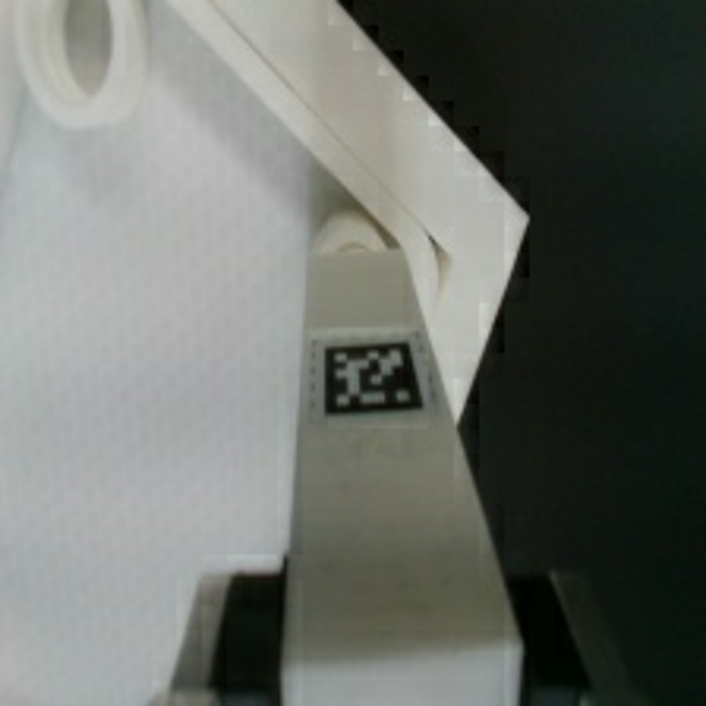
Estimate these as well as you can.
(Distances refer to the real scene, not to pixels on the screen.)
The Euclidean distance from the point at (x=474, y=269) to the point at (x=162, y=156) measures 11.7 cm.
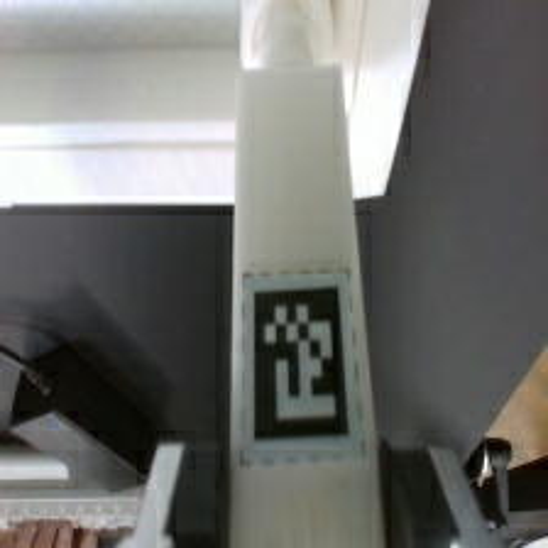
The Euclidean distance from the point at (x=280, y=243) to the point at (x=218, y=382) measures 27.9 cm.
